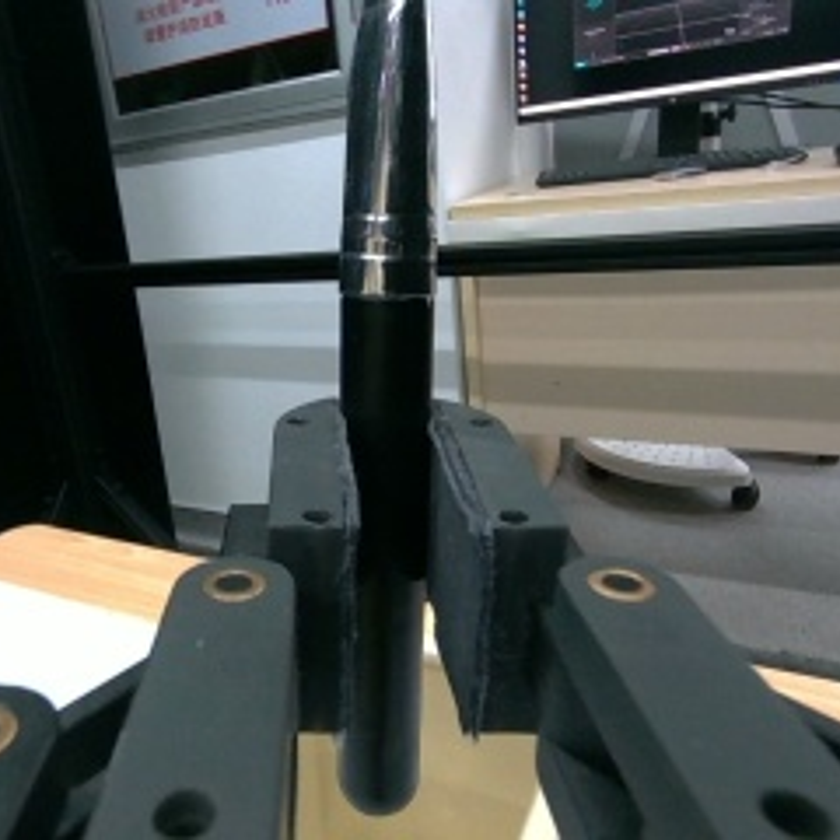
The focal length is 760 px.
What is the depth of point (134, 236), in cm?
156.3
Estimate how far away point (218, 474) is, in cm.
173.3
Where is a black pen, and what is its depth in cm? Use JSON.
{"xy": [386, 439], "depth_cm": 9.9}
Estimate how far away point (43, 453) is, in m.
1.515
